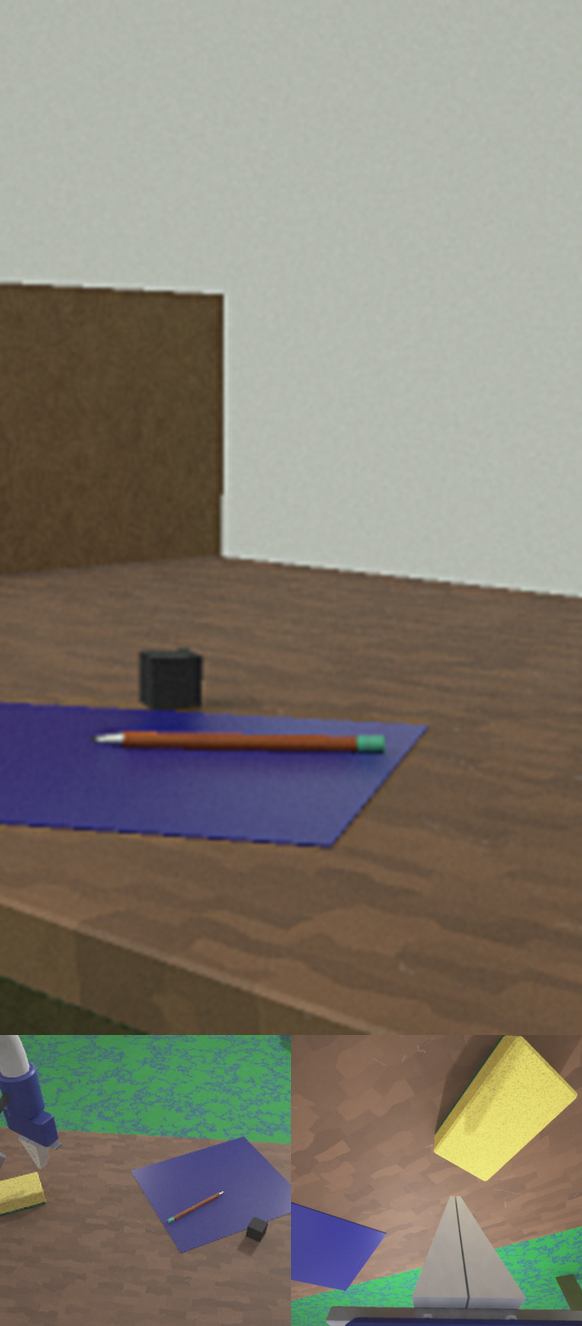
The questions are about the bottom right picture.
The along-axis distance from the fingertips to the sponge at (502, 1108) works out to 3.3 cm.
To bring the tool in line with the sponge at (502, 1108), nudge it right.
